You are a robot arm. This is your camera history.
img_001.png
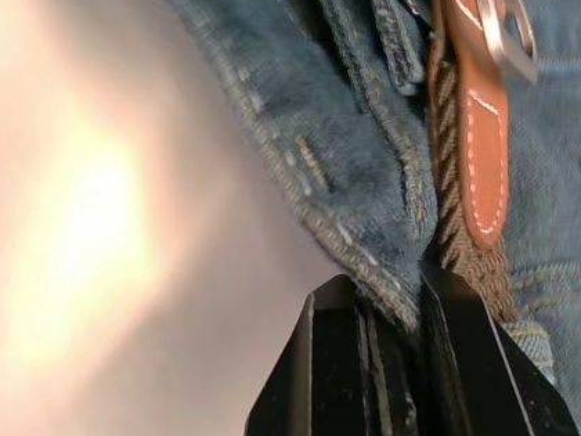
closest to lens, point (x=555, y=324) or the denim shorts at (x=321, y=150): the denim shorts at (x=321, y=150)
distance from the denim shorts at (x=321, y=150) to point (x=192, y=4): 3 centimetres
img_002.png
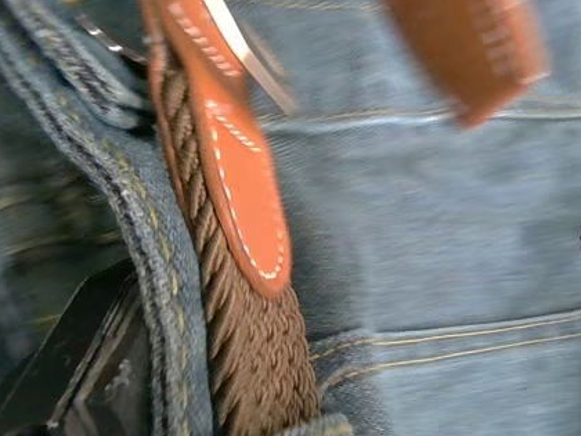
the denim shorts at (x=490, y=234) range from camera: 18 centimetres
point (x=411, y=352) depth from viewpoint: 15 centimetres
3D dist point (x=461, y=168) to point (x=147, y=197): 14 centimetres
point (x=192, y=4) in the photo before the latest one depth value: 9 centimetres
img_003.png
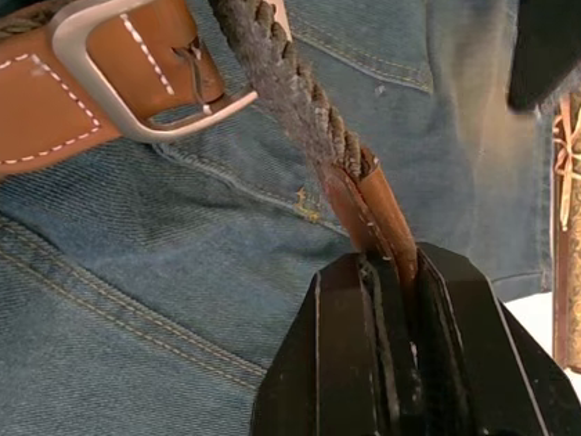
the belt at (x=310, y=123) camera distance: 9 centimetres
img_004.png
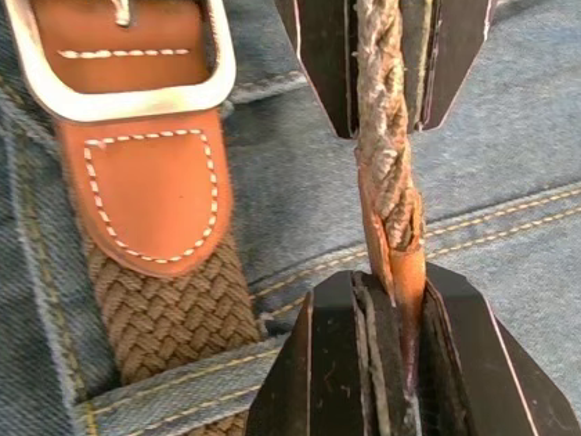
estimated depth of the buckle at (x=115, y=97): 12 centimetres
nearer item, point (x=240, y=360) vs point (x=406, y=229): point (x=406, y=229)
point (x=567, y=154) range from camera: 17 centimetres
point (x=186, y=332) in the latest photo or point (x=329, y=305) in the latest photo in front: point (x=329, y=305) in the latest photo
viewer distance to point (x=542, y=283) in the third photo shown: 50 centimetres
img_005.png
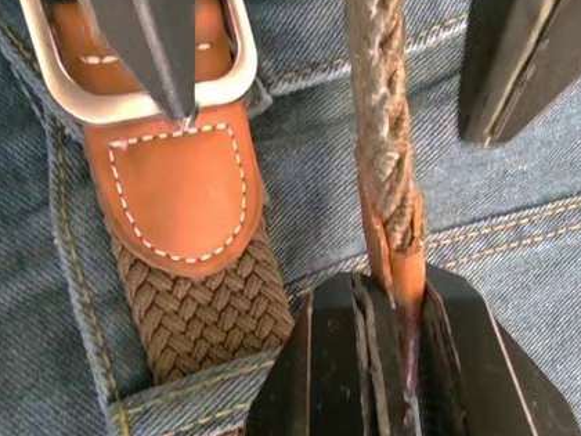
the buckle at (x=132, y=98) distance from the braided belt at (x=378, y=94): 6 centimetres
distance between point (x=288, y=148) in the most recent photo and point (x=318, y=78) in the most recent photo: 2 centimetres
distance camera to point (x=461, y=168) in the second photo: 19 centimetres
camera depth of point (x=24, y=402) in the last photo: 11 centimetres
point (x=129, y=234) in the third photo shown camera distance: 19 centimetres
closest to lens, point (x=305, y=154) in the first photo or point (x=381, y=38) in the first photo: point (x=305, y=154) in the first photo
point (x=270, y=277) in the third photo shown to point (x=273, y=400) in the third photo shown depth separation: 16 centimetres
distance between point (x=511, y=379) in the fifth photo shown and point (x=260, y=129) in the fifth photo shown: 9 centimetres
